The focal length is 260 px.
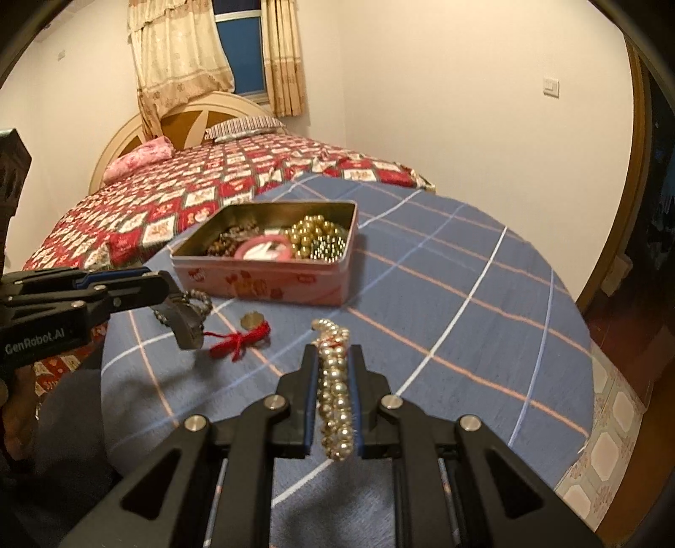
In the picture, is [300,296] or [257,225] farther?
[257,225]

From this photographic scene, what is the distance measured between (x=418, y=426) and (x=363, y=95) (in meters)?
2.41

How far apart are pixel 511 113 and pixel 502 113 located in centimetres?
5.4

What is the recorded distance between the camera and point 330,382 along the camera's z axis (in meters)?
0.10

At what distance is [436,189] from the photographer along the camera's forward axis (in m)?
1.50

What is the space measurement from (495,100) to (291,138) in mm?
1148

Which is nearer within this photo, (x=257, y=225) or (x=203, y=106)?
(x=257, y=225)

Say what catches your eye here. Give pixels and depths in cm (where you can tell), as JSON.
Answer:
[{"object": "pearl necklace", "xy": [336, 392]}, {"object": "blue checked cloth", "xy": [464, 295], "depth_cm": 24.0}, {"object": "red cord", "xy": [249, 333]}]

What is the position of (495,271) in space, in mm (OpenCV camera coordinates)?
(200, -20, 264)

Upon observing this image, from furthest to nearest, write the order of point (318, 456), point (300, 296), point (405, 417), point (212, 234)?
point (212, 234), point (300, 296), point (318, 456), point (405, 417)

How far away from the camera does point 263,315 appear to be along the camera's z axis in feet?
0.77

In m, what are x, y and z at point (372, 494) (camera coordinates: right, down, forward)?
(0.024, 0.116, 0.110)

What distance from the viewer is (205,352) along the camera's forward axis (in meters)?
0.20

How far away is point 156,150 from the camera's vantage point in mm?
1373

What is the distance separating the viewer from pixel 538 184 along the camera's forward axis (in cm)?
84.2

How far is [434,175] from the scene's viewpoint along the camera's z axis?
147.5 centimetres

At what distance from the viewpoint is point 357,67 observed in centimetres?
161.4

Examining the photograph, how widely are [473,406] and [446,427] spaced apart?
0.12 meters
